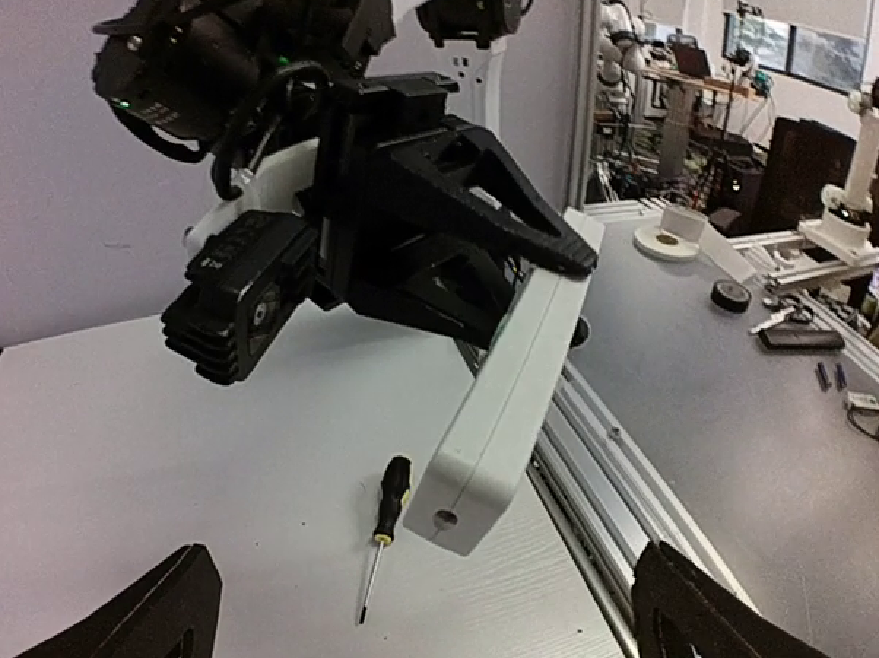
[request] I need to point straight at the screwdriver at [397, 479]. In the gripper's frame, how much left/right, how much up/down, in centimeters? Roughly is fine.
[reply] left: 2 centimeters and down: 21 centimeters
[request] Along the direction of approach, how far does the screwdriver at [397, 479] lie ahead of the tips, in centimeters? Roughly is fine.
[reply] 26 centimeters
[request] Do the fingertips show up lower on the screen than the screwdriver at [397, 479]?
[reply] yes
